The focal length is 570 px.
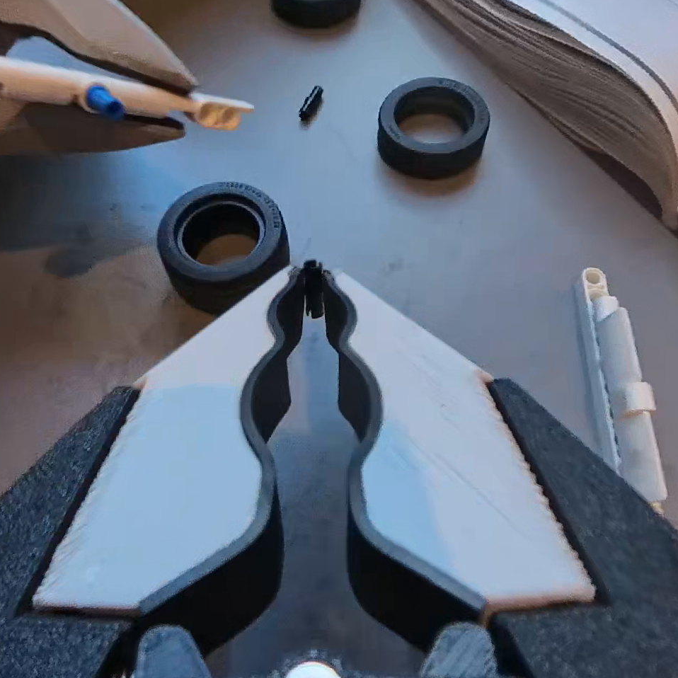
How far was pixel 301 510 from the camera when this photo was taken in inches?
6.65

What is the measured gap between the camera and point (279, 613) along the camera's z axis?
0.514 ft

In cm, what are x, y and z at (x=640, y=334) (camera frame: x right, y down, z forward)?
(9.9, -0.1, 19.3)

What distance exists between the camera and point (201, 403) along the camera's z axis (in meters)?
0.091

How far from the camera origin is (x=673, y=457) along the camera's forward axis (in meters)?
0.175

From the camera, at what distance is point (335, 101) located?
24.5 centimetres

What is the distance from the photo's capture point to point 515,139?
0.233 meters

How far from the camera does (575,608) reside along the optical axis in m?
0.065

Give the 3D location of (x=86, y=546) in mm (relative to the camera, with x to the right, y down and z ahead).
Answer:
(-31, 25, 69)

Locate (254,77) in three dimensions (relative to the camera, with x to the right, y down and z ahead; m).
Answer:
(-0.039, -0.117, 0.253)

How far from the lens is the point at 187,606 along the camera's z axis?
0.064 metres

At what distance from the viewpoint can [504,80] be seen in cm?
24.8
